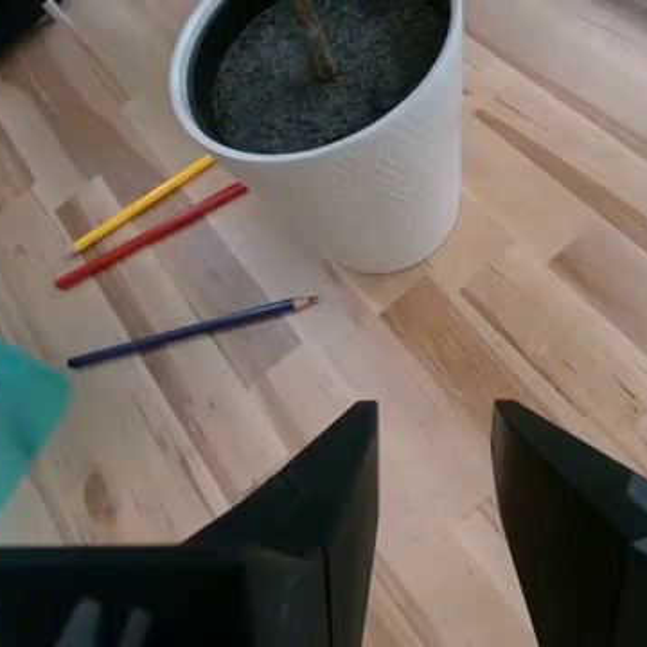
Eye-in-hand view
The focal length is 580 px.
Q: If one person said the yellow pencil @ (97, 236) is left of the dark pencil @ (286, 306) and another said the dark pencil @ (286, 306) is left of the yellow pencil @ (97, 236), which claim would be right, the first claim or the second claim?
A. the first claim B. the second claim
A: A
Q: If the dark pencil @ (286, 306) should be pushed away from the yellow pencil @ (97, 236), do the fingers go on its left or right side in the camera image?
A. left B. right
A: A
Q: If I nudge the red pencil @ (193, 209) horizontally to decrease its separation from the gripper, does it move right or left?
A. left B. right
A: B
